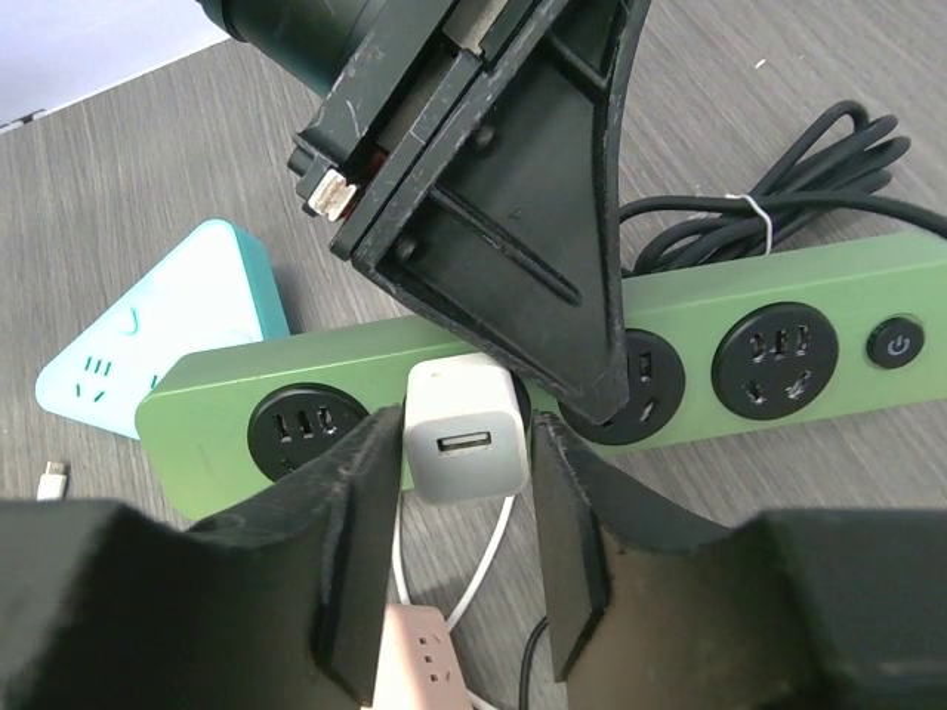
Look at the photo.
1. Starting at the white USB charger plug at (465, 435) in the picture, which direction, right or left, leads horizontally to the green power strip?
Right.
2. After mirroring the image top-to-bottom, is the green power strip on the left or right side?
Right.
